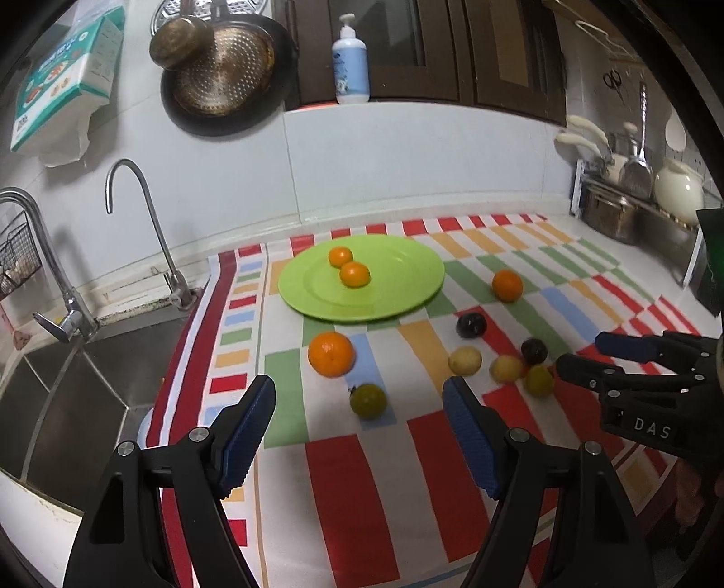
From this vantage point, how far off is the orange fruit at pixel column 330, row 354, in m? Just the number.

0.23

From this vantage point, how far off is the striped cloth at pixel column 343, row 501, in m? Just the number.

0.15

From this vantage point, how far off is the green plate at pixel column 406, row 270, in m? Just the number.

0.37

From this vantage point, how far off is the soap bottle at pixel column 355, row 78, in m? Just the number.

0.35

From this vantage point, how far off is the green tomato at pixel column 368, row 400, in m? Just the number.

0.20

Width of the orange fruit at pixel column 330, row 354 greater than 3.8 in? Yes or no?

no

